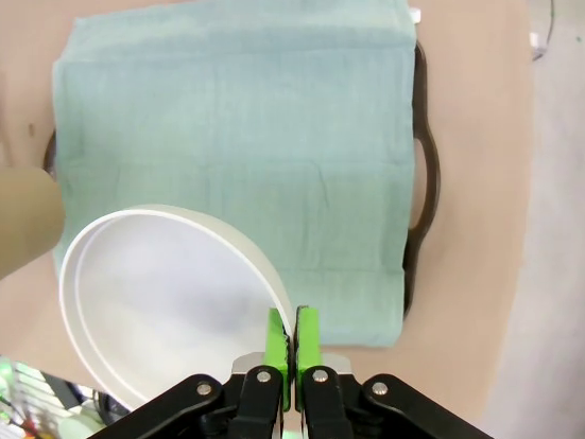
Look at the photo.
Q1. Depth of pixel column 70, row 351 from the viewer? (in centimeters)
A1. 45.6 centimeters

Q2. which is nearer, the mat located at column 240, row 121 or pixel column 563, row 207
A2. the mat located at column 240, row 121

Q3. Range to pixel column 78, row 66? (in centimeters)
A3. 36.6 centimeters

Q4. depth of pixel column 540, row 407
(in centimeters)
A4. 134.0 centimeters

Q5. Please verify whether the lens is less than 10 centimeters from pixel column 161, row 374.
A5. nope

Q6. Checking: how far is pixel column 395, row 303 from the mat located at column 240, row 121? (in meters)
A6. 0.234 meters

